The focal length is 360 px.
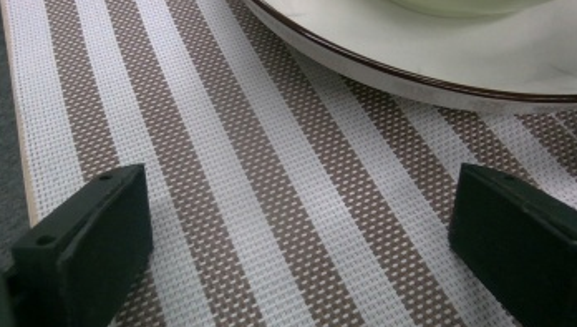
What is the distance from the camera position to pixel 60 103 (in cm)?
11.7

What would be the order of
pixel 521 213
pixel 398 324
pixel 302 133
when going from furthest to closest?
pixel 302 133 > pixel 398 324 > pixel 521 213

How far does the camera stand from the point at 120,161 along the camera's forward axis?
109 millimetres

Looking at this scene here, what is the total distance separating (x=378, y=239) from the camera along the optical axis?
103 mm

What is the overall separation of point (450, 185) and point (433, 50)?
5.1 centimetres

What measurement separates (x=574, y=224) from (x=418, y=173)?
5.0cm

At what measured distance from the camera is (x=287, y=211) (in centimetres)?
10.5

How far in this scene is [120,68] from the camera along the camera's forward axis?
125 millimetres

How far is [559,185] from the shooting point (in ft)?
0.375

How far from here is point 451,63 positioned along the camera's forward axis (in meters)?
0.127

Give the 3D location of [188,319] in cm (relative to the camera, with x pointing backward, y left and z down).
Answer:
(-9.0, 2.6, 4.0)

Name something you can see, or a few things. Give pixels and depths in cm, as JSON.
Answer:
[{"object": "striped woven placemat", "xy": [262, 176], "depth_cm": 10.9}]

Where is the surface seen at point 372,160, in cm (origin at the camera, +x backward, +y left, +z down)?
(-11.4, -2.6, -0.1)

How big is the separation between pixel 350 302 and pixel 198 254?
42 mm

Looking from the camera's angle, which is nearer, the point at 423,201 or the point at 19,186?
the point at 423,201

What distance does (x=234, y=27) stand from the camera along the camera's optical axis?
0.138m

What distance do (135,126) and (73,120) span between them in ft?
0.069
